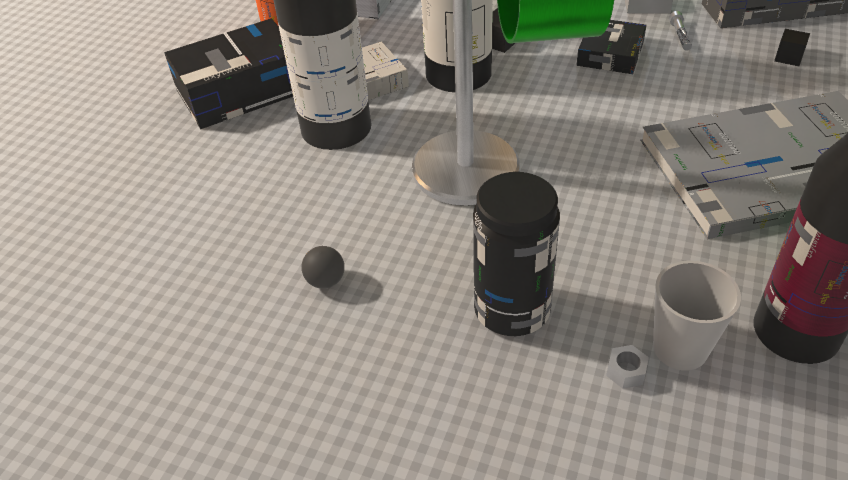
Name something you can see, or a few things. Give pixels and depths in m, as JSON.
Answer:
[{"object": "nut", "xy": [625, 375], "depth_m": 0.674}, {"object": "jar", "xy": [515, 252], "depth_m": 0.643}]

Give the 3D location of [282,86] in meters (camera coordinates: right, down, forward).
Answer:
(-0.182, -0.198, 1.004)

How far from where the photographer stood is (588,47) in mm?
1021

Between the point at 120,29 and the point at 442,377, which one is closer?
the point at 442,377

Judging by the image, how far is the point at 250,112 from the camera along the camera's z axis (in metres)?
1.004

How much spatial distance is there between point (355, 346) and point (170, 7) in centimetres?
73.9

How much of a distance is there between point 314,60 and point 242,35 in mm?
219

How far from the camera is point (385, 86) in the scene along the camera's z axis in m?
1.006

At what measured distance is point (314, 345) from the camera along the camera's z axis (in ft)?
2.416

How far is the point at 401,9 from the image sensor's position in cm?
116.7

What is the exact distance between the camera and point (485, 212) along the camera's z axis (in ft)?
2.091

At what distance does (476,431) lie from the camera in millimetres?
663

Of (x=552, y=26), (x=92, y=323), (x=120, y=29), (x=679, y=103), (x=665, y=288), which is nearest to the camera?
(x=552, y=26)

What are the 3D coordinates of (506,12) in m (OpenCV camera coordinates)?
(0.074, -0.204, 0.697)

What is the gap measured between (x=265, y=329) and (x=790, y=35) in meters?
0.761

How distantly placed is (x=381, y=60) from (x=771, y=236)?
1.715ft

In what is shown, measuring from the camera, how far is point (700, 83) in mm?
996

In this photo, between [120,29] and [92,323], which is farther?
[120,29]
